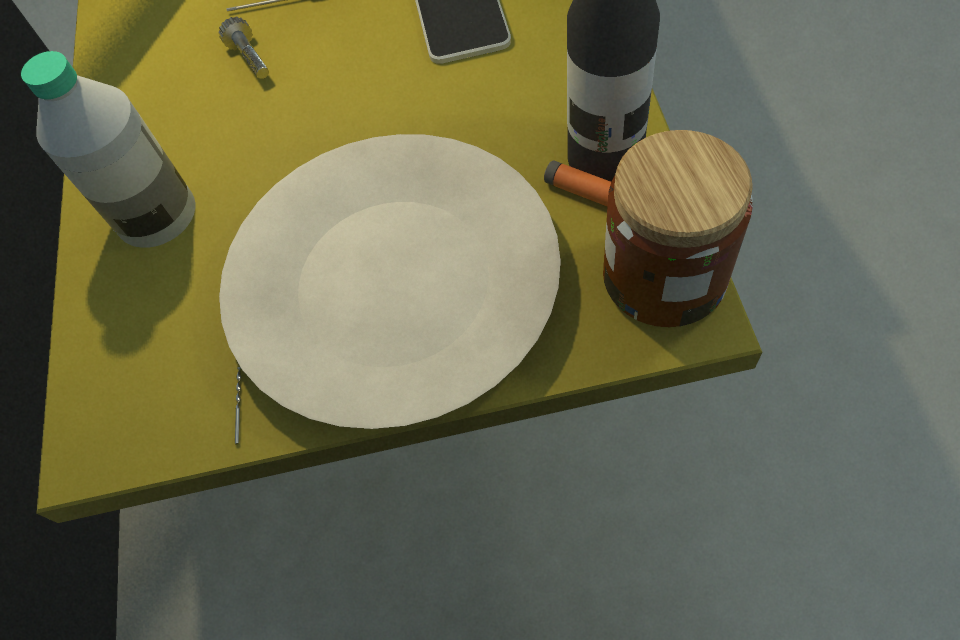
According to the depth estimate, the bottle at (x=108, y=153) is five hundred fifty-three millimetres from the camera.
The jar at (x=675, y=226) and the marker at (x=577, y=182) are one hundred fifty-six millimetres apart.
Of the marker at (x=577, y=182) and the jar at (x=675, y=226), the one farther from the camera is the marker.
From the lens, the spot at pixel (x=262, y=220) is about six hundred nineteen millimetres away.
